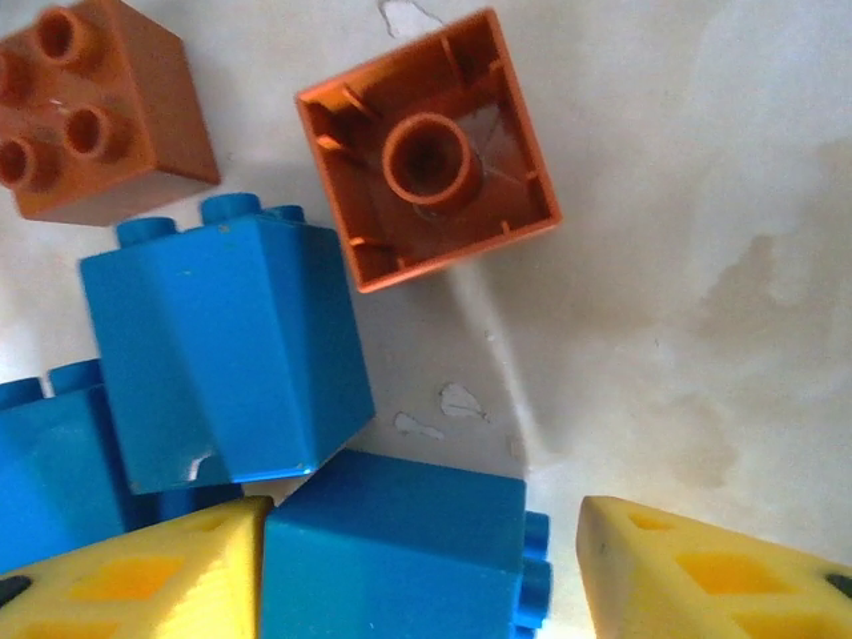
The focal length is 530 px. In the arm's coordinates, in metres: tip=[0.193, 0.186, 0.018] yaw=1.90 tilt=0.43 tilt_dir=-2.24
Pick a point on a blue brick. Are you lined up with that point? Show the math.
Blue brick: at (400, 553)
Going straight down, the gripper lands at: (429, 523)
Gap right in the picture ≈ 0.001 m
Gap up in the picture ≈ 0.005 m, after correcting for the viewing angle (in raw pixels, the point is below the landing spot)
Picture right, in the arm's axes = (cos(yaw), sin(yaw)) = (cos(1.90), sin(1.90)) = (-0.323, 0.946)
Picture up, in the arm's axes = (-sin(yaw), cos(yaw)) = (-0.946, -0.323)
Move = gap right × picture right + gap up × picture up = 0.001 × (-0.323, 0.946) + 0.005 × (-0.946, -0.323) = (-0.005, -0.001) m
Target = tip + move = (0.193, 0.186) + (-0.005, -0.001) = (0.188, 0.185) m
Distance to move = √((-0.005)² + (-0.001)²) = 0.005 m
Lined up (within 0.02 m)? 0.005 < 0.02, so yes
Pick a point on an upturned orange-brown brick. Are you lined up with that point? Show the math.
Upturned orange-brown brick: at (426, 167)
Going straight down, the gripper lands at: (429, 523)
Gap right in the picture ≈ 0.000 m
Gap up in the picture ≈ 0.062 m
Picture right, in the arm's axes = (cos(yaw), sin(yaw)) = (cos(1.90), sin(1.90)) = (-0.323, 0.946)
Picture up, in the arm's axes = (-sin(yaw), cos(yaw)) = (-0.946, -0.323)
Move = gap right × picture right + gap up × picture up = 0.000 × (-0.323, 0.946) + 0.062 × (-0.946, -0.323) = (-0.059, -0.020) m
Target = tip + move = (0.193, 0.186) + (-0.059, -0.020) = (0.134, 0.166) m
Distance to move = √((-0.059)² + (-0.020)²) = 0.062 m
Lined up (within 0.02 m)? 0.062 ≥ 0.02, so no
